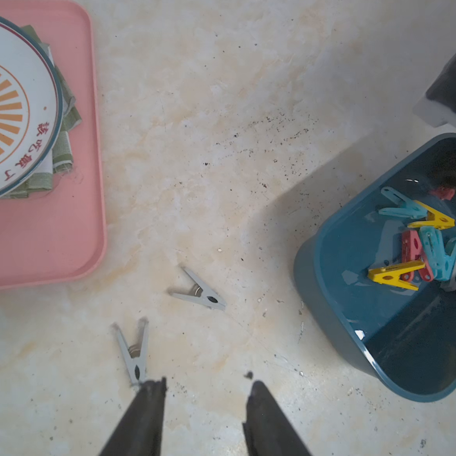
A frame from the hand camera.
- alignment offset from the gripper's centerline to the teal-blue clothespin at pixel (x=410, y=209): 9.8 inches right and 0.8 inches down
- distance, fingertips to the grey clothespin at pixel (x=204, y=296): 6.4 inches
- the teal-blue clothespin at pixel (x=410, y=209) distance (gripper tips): 13.1 inches
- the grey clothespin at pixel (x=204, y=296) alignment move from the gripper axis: 0.3 inches right and 3.0 inches down
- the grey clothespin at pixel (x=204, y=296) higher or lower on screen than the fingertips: higher
